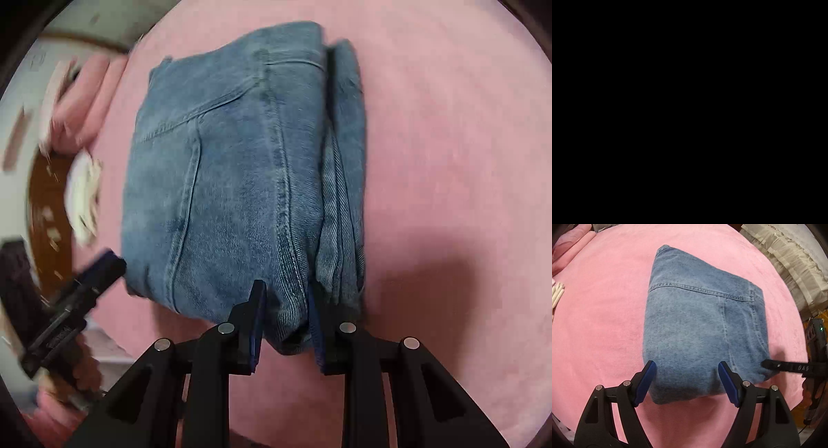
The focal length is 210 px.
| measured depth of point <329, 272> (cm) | 11.7 |
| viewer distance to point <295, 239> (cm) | 11.4 |
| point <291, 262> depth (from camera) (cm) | 11.4 |
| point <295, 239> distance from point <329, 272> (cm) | 2.8 |
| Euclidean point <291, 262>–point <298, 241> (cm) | 1.2 |
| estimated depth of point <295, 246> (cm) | 11.4 |
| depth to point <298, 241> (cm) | 11.5 |
